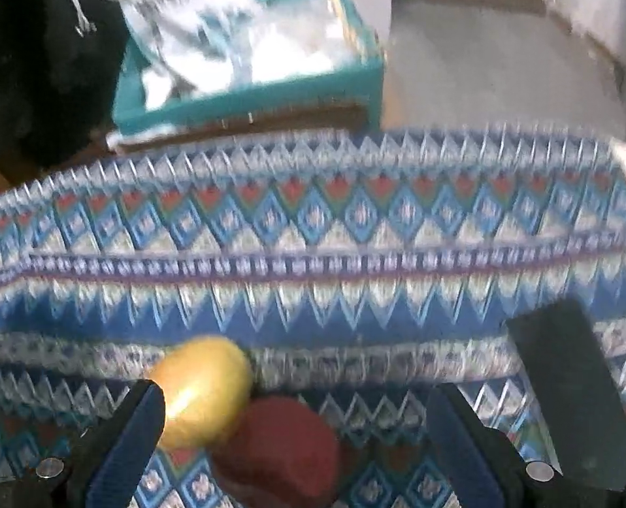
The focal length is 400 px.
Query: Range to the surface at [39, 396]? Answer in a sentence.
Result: Seen from the camera, the surface at [39, 396] lies at a depth of 23.9 cm.
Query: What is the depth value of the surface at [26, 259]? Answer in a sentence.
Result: Measured from the camera, the surface at [26, 259] is 29.5 cm away.
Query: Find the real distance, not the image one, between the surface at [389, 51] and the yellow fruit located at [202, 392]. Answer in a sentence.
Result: The distance separating the surface at [389, 51] and the yellow fruit located at [202, 392] is roughly 117.5 cm.
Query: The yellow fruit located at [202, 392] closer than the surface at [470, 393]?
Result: yes
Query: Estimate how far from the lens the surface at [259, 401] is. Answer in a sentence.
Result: The camera sees the surface at [259, 401] at a depth of 20.3 cm.
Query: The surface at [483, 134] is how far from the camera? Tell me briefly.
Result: The depth of the surface at [483, 134] is 32.6 cm.
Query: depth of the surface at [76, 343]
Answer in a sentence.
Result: From the lens, the surface at [76, 343] is about 26.8 cm away.
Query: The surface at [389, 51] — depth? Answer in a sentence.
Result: The range from the camera to the surface at [389, 51] is 110.3 cm.
